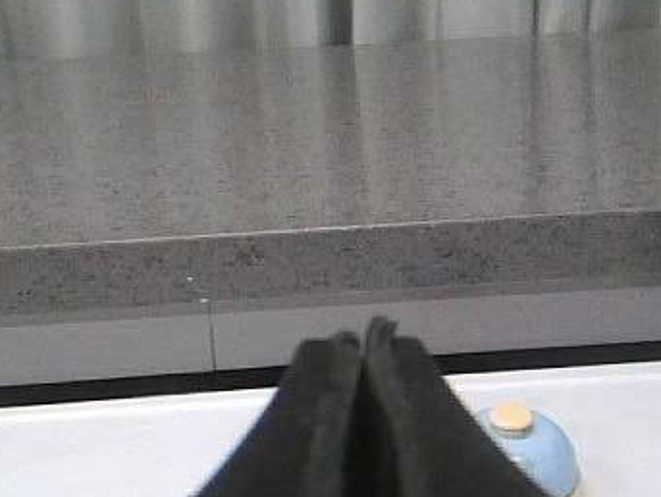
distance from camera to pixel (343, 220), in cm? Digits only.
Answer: 52.5
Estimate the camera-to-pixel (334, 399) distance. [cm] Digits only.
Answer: 10.6
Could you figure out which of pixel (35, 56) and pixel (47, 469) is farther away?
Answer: pixel (35, 56)
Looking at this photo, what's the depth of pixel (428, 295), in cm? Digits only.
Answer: 53.2
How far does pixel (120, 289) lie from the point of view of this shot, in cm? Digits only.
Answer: 52.4
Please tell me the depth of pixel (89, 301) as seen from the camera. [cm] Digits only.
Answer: 52.7
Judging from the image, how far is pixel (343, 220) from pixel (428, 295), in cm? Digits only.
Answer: 6.4
